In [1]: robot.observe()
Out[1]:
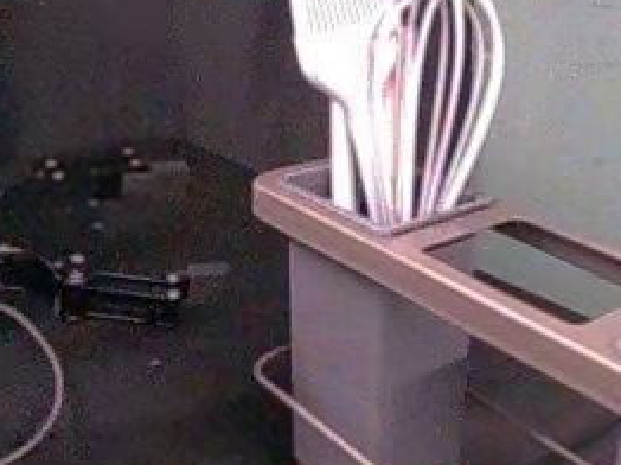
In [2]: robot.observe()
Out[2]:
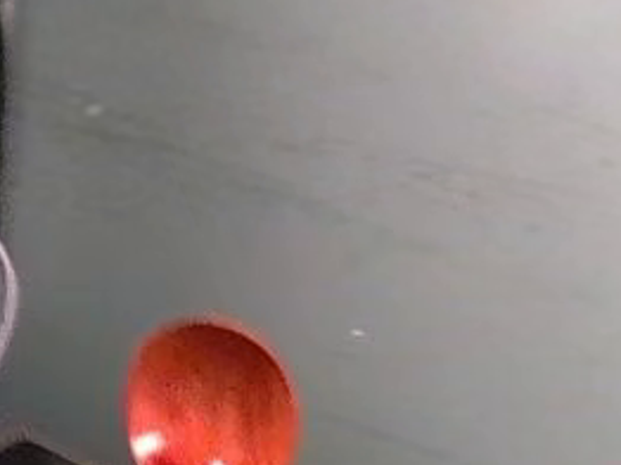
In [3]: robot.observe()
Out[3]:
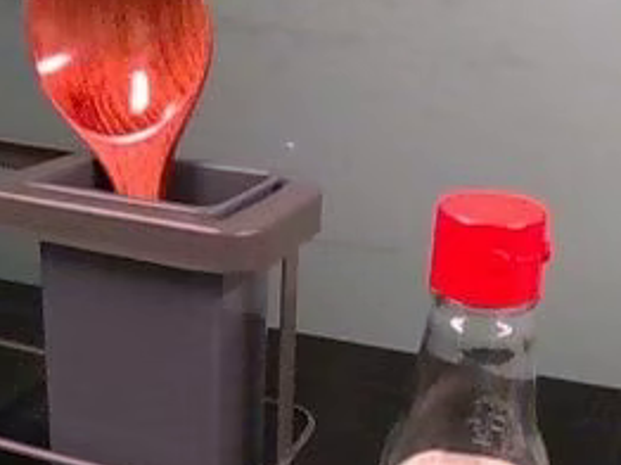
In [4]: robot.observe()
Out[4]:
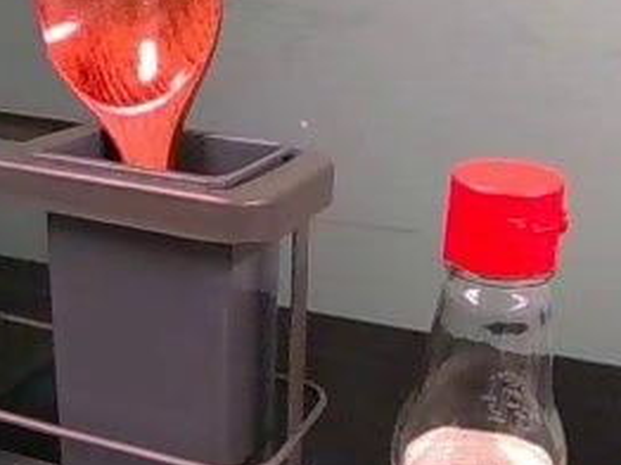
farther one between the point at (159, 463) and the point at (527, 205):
point at (159, 463)
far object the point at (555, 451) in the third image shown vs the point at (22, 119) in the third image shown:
point at (22, 119) in the third image shown
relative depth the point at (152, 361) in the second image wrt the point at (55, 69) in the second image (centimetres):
-64.9
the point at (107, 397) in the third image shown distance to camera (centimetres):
28.3
